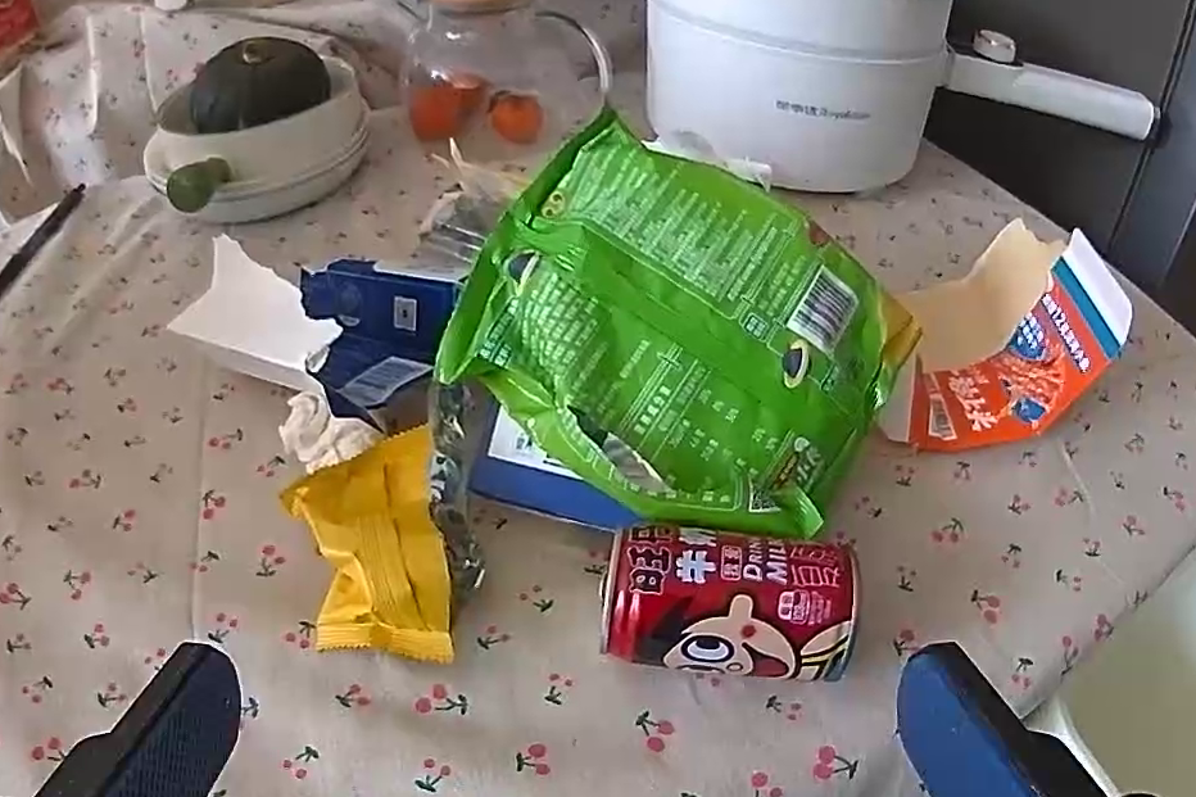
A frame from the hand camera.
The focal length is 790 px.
Sorting the squash and the yellow wrapper by pixel row counted from the top, largest first, which ends up first in the list: the squash or the yellow wrapper?
=> the yellow wrapper
Turning the photo upside down by spinning it 180 degrees, on which side would the yellow wrapper appear, right or left?
=> right
